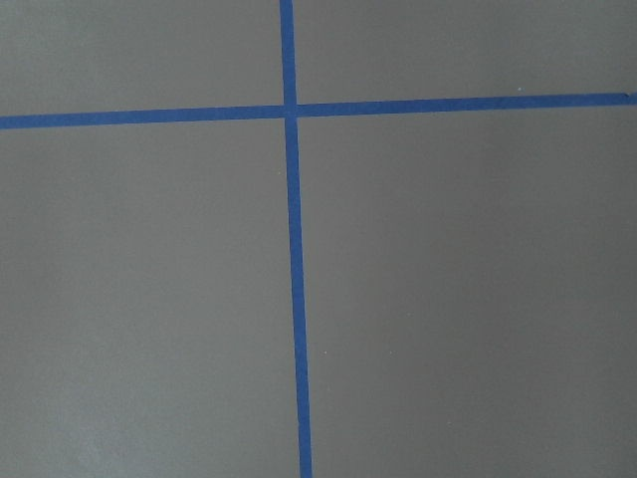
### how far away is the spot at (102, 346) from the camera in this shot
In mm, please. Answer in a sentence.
The spot at (102, 346) sits 375 millimetres from the camera.

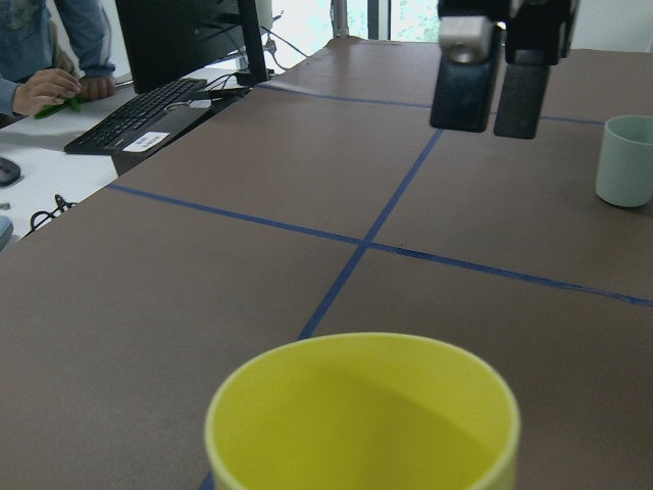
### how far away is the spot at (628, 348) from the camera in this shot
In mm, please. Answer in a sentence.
The spot at (628, 348) sits 387 millimetres from the camera.

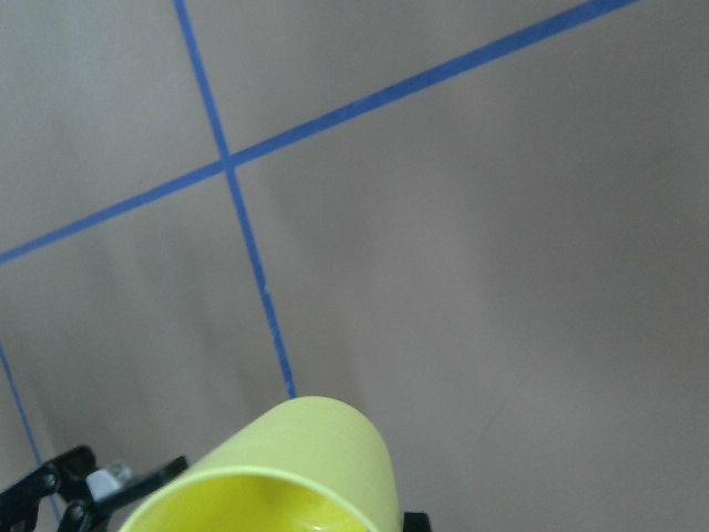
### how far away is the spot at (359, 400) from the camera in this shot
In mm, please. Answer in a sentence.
The spot at (359, 400) sits 401 millimetres from the camera.

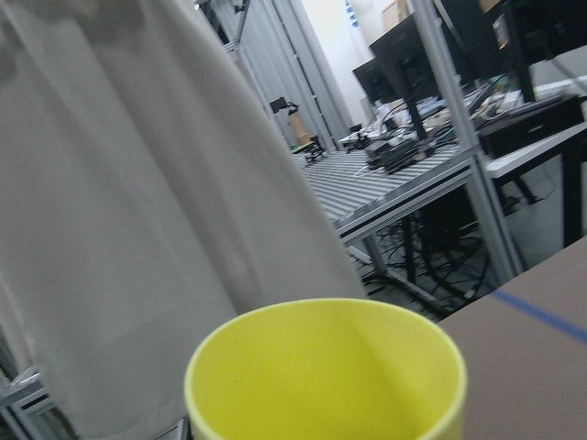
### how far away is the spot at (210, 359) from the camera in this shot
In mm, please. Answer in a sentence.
The spot at (210, 359) sits 138 millimetres from the camera.

